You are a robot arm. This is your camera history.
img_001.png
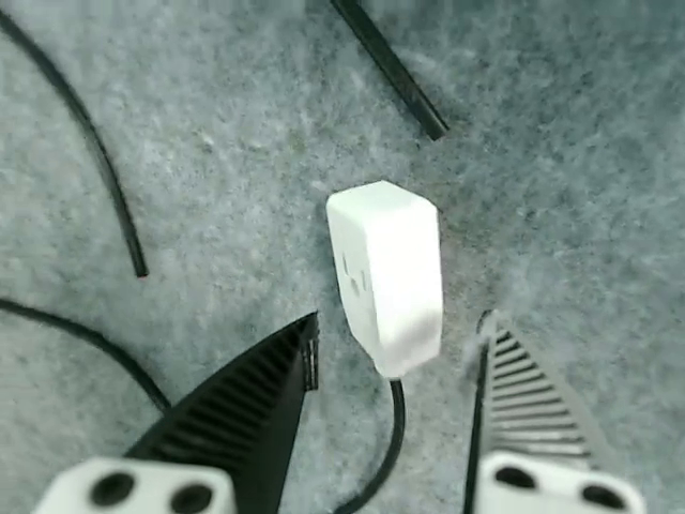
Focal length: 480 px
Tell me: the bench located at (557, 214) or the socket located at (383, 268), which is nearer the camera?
the socket
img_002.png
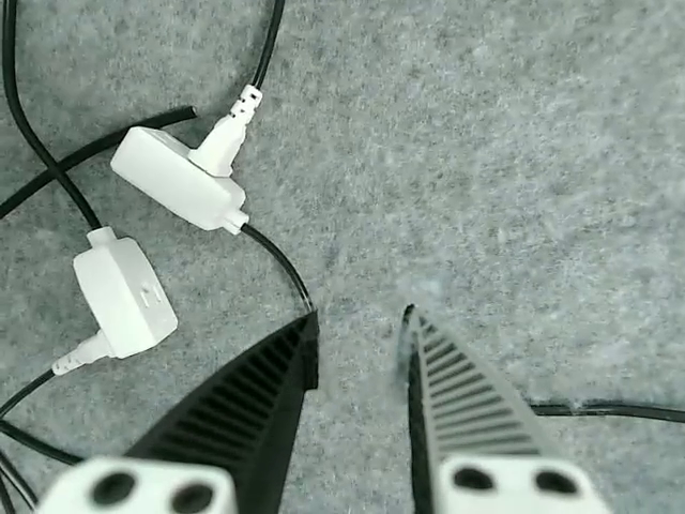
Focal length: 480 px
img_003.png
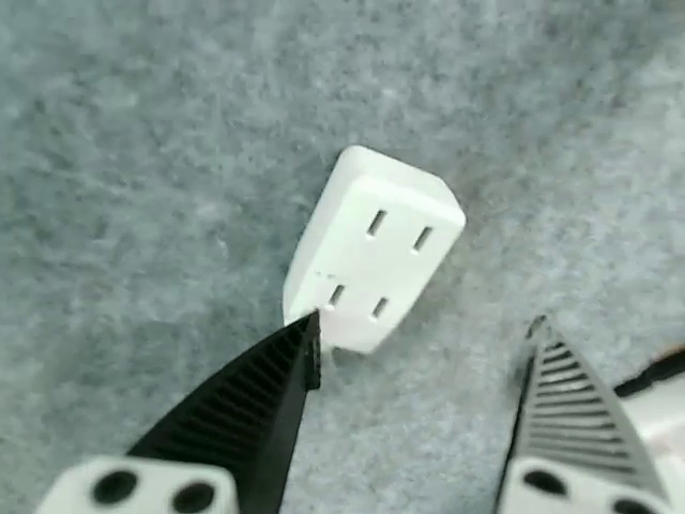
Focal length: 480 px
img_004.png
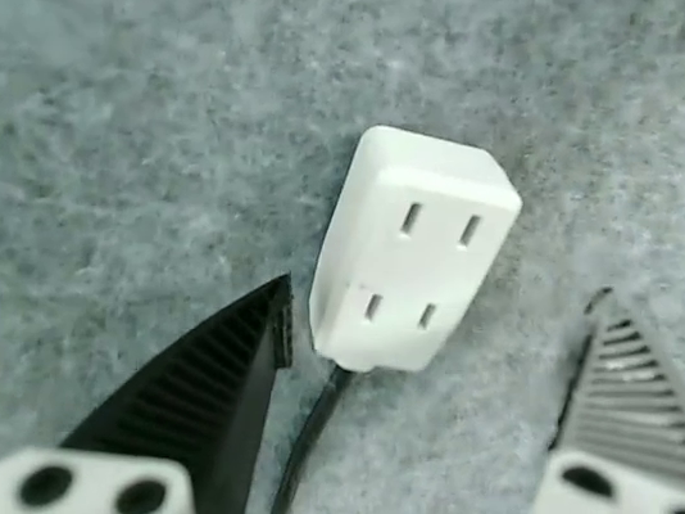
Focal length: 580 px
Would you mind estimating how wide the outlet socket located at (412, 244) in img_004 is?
around 33 millimetres
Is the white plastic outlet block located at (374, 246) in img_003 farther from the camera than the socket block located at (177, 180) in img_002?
no
